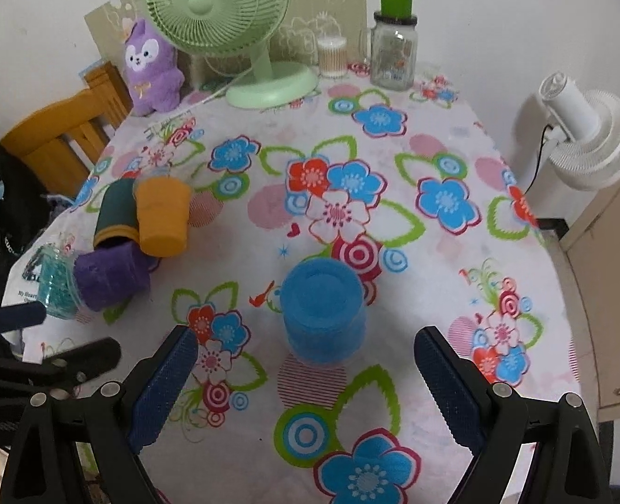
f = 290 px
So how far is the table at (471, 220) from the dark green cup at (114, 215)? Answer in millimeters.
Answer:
Around 409 millimetres
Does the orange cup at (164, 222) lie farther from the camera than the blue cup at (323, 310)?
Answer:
Yes
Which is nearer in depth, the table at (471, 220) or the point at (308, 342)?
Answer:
The point at (308, 342)
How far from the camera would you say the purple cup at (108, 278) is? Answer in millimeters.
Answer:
Around 237 millimetres
